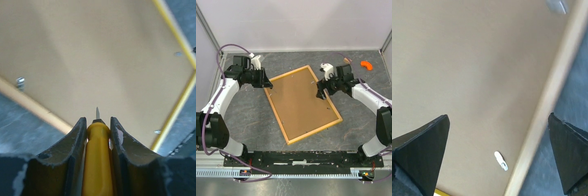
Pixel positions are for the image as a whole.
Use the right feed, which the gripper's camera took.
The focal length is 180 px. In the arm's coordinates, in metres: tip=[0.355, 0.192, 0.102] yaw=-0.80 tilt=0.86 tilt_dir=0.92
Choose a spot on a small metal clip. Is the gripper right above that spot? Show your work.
Small metal clip: at (501, 160)
Spot straight below the gripper: (509, 108)
Offset right in the image ~ -0.011 m
Offset up in the image ~ -0.072 m
Image right, in the arm's axes = (cos(yaw), sin(yaw)) = (cos(-0.80), sin(-0.80)) = (0.697, -0.717)
Image up, in the arm's axes = (-sin(yaw), cos(yaw)) = (0.717, 0.697)
Move = offset right * image right + offset up * image up = -0.011 * (0.697, -0.717) + (-0.072) * (0.717, 0.697) = (-0.059, -0.042) m
Target = tip + move = (0.355, 0.192) + (-0.059, -0.042) = (0.296, 0.150) m
Distance to move = sqrt((-0.059)**2 + (-0.042)**2) = 0.072 m
Lined up (within 0.02 m)? 0.072 >= 0.02, so no
